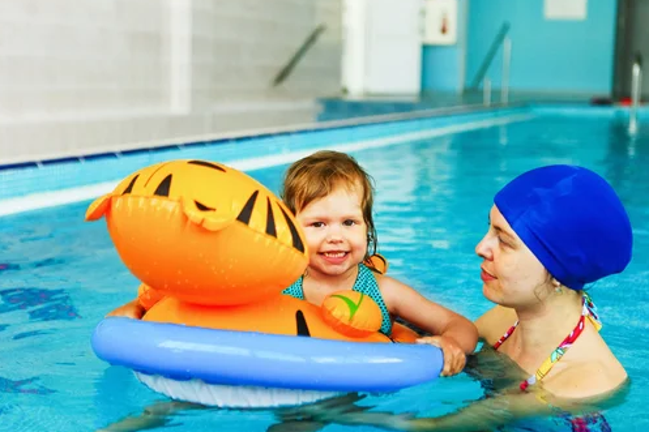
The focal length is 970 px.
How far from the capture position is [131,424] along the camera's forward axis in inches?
89.5

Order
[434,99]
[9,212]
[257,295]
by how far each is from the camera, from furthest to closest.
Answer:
[434,99]
[9,212]
[257,295]

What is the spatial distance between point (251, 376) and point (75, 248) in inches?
112

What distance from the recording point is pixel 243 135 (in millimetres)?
8572

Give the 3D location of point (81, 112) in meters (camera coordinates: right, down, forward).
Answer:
(-2.10, -0.89, 8.46)

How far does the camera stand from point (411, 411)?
2488mm

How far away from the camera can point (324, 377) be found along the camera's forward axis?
204 centimetres

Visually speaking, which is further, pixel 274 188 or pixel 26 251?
pixel 274 188

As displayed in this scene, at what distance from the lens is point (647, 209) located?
6298 mm

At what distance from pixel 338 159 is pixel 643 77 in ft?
69.5

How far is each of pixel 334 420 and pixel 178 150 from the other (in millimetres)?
5586

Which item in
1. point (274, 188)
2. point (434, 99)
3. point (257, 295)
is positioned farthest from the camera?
point (434, 99)

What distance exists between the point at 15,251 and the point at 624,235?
10.5ft

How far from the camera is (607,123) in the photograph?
47.8ft

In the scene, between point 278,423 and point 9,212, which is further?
point 9,212

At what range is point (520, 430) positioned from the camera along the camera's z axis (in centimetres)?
229

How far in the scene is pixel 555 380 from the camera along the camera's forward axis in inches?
92.1

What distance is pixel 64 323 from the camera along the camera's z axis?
336 cm

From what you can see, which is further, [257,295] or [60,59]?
[60,59]

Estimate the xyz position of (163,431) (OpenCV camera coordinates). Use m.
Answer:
(-0.37, 0.50, 2.27)

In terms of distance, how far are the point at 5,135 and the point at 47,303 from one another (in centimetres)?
415

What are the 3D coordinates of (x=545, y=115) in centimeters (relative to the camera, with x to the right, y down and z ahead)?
(370, -168, 1631)

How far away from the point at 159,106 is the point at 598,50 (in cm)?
1299
